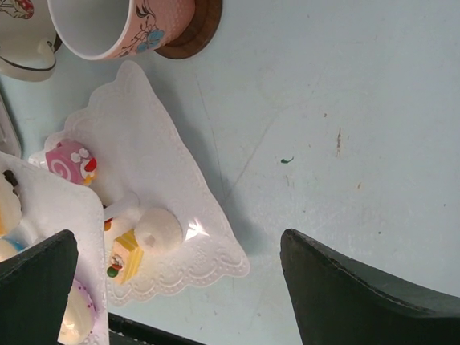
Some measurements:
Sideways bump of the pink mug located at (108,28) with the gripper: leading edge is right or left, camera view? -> left
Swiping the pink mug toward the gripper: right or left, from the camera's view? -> right
